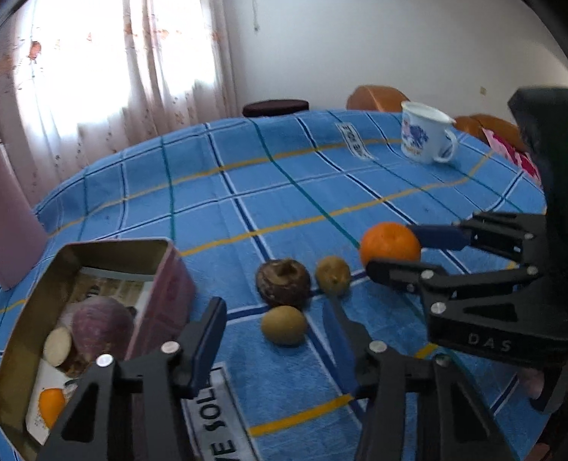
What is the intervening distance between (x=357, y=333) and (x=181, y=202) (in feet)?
0.85

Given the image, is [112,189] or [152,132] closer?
[112,189]

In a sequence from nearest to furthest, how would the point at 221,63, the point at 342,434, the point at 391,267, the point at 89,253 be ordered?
1. the point at 342,434
2. the point at 391,267
3. the point at 89,253
4. the point at 221,63

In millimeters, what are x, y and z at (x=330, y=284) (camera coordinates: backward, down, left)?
(-151, 36, -31)

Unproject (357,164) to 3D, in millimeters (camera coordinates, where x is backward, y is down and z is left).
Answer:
(-335, -102, -114)

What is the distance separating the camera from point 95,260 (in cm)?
16.7

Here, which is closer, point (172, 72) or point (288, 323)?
point (288, 323)

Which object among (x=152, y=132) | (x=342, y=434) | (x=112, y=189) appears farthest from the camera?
(x=152, y=132)

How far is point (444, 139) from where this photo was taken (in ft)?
1.02

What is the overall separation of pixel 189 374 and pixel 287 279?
95mm

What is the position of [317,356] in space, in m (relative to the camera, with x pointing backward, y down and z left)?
(-0.125, 0.076, -0.021)

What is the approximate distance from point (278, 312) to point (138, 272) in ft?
0.44

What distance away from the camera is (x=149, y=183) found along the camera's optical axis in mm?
302

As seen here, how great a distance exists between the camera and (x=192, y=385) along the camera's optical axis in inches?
2.31

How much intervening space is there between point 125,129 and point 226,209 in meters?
1.21

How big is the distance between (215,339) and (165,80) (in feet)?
5.39

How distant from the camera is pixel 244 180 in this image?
301 millimetres

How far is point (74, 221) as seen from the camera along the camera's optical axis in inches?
10.28

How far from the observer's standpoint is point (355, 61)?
5.852 ft

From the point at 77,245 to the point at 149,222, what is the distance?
10.0 cm

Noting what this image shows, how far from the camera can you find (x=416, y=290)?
0.350 ft

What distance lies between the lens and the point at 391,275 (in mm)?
122
